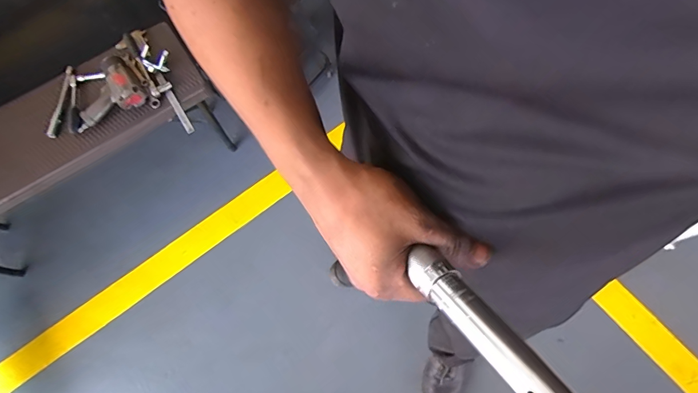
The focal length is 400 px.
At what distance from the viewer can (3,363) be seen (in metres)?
1.262

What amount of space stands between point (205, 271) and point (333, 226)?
1219mm

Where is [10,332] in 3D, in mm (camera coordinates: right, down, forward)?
(-1121, 451, 1310)

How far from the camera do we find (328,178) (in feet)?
0.870

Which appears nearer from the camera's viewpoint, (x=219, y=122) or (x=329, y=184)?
(x=329, y=184)

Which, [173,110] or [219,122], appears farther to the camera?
[219,122]

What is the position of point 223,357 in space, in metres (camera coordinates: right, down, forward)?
(-0.403, 0.518, 1.277)

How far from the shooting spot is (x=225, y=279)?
136.1 cm

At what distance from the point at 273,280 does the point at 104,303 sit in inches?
22.24

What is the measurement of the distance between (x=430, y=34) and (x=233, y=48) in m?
0.151

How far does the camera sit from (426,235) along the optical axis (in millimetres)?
265

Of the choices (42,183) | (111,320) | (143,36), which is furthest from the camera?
(111,320)

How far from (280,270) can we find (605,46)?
1310 mm

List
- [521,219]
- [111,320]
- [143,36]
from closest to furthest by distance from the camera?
[521,219] < [143,36] < [111,320]

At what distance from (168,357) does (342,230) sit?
127.6 cm

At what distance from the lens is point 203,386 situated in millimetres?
1238

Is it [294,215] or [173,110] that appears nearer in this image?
[173,110]

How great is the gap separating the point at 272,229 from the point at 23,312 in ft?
2.902

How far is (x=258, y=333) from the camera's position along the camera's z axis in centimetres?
130.8

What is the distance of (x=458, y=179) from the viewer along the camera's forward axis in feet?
0.861

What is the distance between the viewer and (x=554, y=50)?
0.169m

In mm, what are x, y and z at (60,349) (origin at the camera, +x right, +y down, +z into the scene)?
(-939, 500, 1292)

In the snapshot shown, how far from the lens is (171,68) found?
1.148 m
